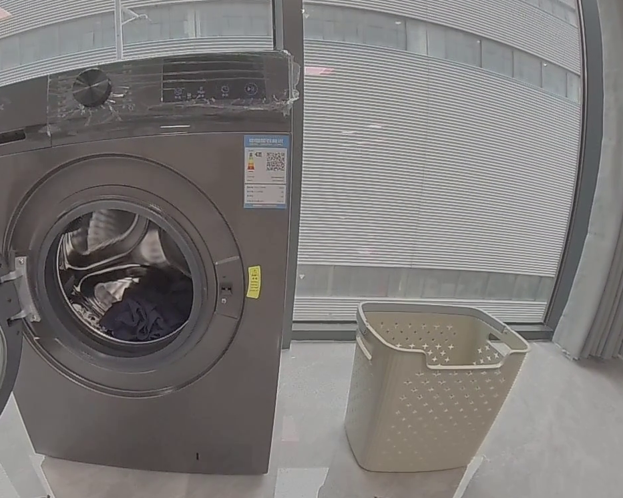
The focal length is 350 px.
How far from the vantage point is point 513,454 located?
85.9 centimetres

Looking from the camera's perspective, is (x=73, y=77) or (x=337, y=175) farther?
(x=337, y=175)

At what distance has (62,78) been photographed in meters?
0.433

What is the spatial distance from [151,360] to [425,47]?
55.14 inches

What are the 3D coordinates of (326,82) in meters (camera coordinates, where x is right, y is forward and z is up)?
(0.072, 1.219, 0.578)

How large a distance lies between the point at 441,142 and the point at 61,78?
129.0 cm

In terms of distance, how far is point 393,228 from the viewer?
142.8 cm

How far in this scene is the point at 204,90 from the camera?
1.582 feet

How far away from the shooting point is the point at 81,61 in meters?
1.040

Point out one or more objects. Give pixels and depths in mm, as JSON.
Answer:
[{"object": "basket", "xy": [429, 391], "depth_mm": 697}]

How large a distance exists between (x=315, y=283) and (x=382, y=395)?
29.05 inches

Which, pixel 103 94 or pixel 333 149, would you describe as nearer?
pixel 103 94

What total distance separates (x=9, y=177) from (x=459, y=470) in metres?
1.175

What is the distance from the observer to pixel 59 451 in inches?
22.40

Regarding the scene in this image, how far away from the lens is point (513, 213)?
1.548 m

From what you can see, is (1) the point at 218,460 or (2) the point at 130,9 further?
(2) the point at 130,9

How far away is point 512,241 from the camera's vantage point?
1.587 metres

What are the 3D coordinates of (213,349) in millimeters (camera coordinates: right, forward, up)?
(-170, 583, -177)
